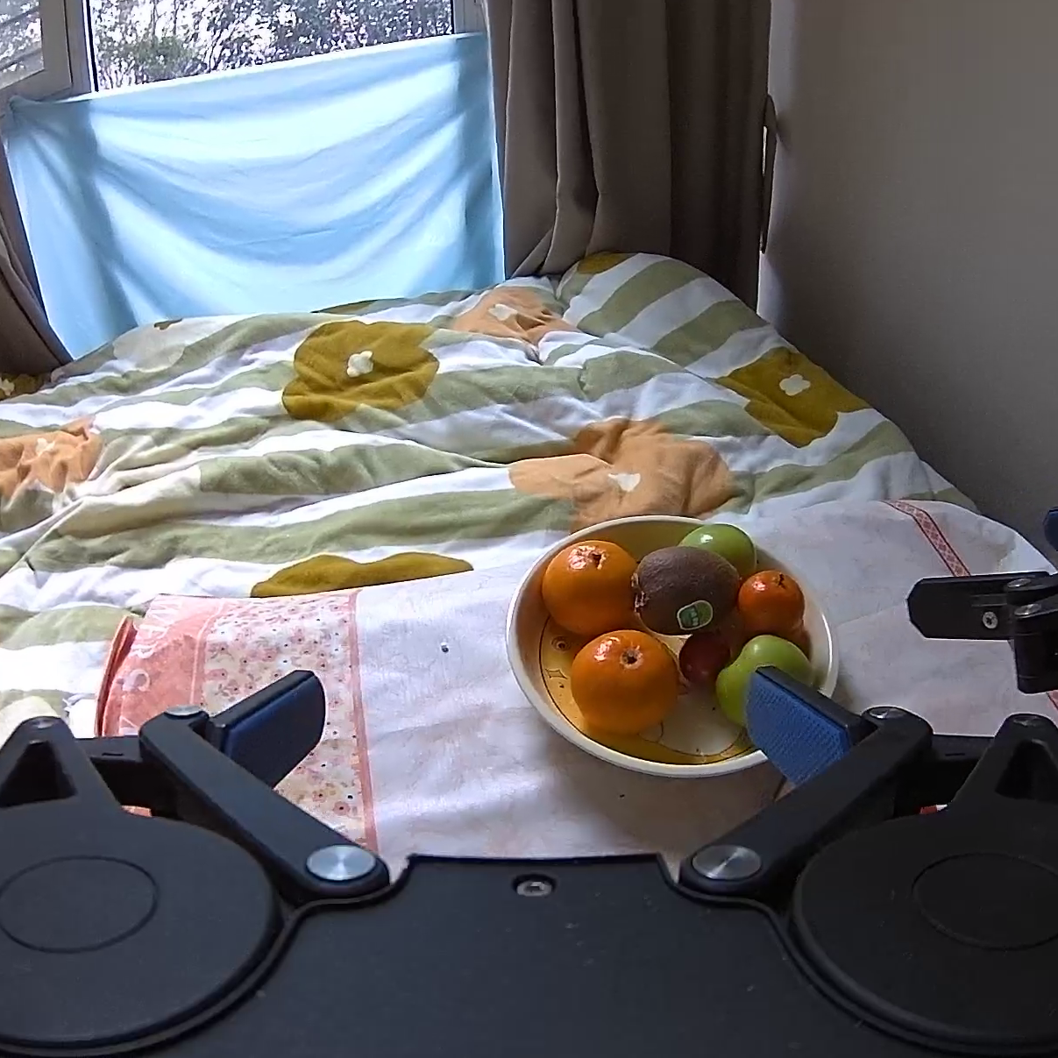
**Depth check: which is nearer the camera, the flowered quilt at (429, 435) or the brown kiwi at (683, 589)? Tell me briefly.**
Looks like the brown kiwi.

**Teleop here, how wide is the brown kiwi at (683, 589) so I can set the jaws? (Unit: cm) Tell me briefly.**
Around 6 centimeters across.

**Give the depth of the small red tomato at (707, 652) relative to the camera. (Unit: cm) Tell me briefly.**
The camera is 36 centimeters from the small red tomato at (707, 652).

